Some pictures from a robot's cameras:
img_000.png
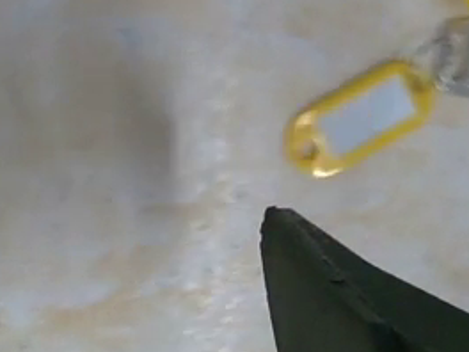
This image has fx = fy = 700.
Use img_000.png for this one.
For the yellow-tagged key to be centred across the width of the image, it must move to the left.
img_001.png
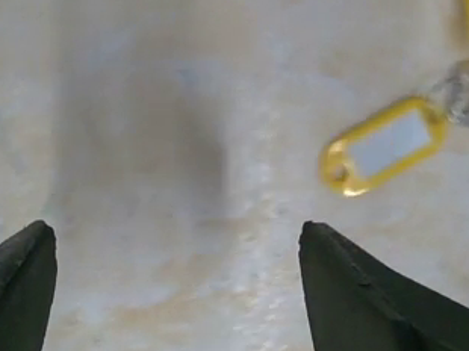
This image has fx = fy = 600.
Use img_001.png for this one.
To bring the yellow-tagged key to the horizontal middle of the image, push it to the left.
